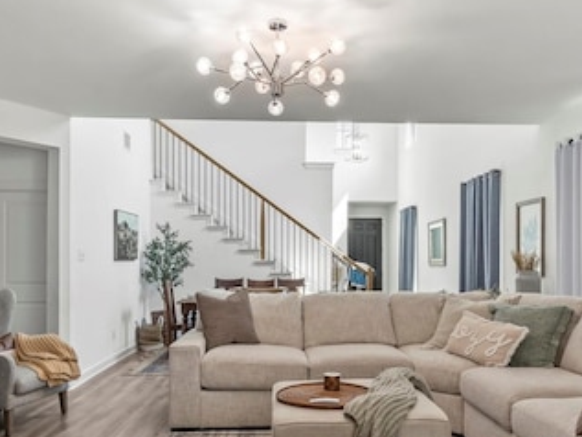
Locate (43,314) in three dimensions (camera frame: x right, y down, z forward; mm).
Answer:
(-2339, 924, 5623)

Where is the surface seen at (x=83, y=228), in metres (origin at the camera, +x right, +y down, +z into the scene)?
(-1.99, 0.11, 5.79)

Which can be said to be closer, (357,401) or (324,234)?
(357,401)

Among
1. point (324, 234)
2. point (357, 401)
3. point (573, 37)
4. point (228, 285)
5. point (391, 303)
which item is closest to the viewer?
point (357, 401)

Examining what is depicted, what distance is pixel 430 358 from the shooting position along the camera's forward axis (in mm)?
4079

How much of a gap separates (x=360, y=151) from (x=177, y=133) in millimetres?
3744

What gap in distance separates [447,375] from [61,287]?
351 cm

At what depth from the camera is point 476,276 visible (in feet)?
22.3

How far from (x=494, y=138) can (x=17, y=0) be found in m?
5.16

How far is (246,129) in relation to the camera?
384 inches

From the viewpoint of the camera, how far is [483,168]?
6.99 meters

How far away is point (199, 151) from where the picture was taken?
9.08 metres

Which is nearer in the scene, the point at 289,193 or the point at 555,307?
the point at 555,307

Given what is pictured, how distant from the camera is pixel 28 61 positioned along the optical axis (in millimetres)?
4015

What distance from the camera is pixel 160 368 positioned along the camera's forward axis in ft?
20.6

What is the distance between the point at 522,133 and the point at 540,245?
4.08 feet

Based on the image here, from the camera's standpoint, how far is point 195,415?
13.0ft

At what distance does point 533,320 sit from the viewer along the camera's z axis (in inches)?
154

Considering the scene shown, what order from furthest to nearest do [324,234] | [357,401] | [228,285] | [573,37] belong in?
[324,234], [228,285], [573,37], [357,401]

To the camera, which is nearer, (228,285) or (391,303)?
(391,303)

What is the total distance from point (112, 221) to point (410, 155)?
5.69 meters

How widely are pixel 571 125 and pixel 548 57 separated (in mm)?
1465

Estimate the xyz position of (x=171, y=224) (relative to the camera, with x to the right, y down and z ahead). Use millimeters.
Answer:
(-1729, 117, 8714)
